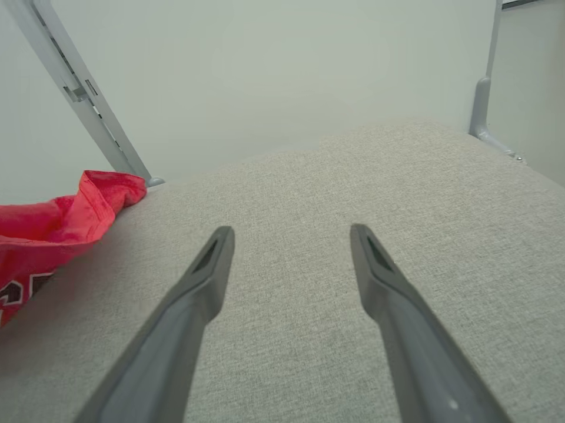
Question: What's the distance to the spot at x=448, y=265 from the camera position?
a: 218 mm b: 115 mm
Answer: a: 218 mm

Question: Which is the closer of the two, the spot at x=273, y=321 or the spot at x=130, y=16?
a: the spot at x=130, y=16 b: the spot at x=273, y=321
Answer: b: the spot at x=273, y=321

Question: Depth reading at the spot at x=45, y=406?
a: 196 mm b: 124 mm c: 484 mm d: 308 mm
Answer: a: 196 mm

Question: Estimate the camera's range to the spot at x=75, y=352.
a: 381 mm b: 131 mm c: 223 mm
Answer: c: 223 mm

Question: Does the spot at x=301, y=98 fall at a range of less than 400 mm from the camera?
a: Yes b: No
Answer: b: No

